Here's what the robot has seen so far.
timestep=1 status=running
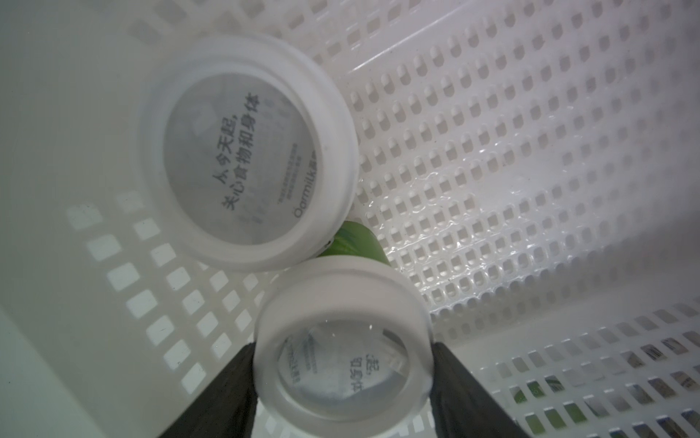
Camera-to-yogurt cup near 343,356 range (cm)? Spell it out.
Eight centimetres
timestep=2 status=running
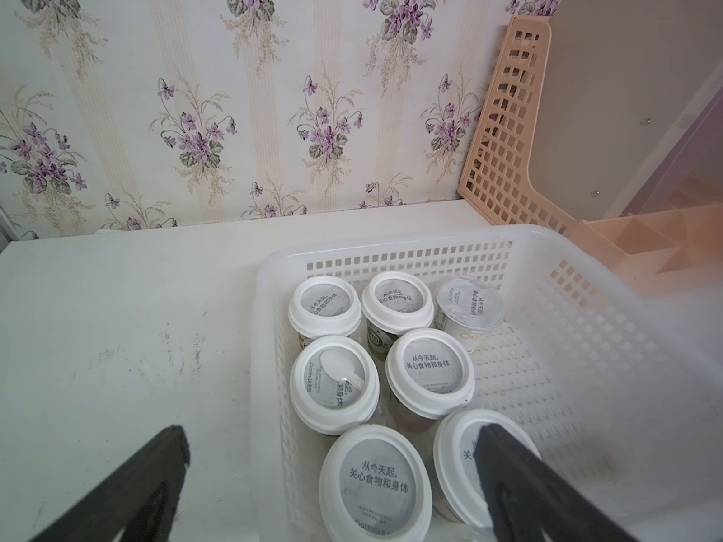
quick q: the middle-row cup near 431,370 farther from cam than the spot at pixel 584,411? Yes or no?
No
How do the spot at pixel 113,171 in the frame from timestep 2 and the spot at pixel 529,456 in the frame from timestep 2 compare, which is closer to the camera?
The spot at pixel 529,456 in the frame from timestep 2
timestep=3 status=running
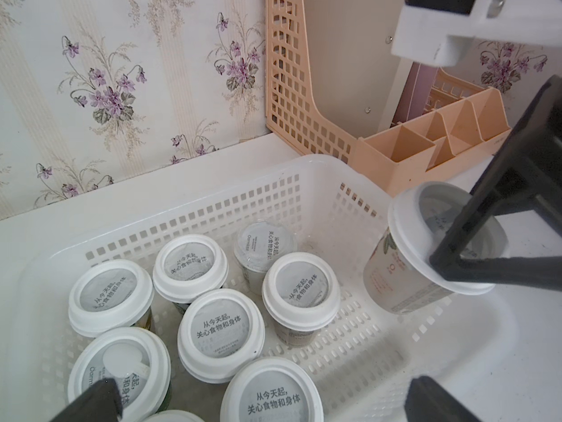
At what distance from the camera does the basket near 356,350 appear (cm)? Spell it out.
Thirty-two centimetres
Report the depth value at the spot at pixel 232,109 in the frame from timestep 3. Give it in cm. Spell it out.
Sixty centimetres
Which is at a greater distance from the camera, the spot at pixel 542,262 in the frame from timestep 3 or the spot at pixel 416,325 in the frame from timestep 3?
The spot at pixel 416,325 in the frame from timestep 3
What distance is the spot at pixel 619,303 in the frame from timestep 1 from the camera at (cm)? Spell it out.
Sixteen centimetres
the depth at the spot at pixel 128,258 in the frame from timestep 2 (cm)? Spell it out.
Forty-two centimetres
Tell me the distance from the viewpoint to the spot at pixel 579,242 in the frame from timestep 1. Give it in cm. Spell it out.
Fifteen centimetres
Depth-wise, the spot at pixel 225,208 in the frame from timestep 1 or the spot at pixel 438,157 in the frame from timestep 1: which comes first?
The spot at pixel 225,208 in the frame from timestep 1
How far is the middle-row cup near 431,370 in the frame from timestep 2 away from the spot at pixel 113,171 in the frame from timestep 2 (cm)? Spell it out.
Fifty-three centimetres
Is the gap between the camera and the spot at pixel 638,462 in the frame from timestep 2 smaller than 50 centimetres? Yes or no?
Yes
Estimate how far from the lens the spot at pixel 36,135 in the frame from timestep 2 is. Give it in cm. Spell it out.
Thirty-nine centimetres
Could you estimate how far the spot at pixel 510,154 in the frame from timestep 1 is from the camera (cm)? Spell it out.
Fourteen centimetres
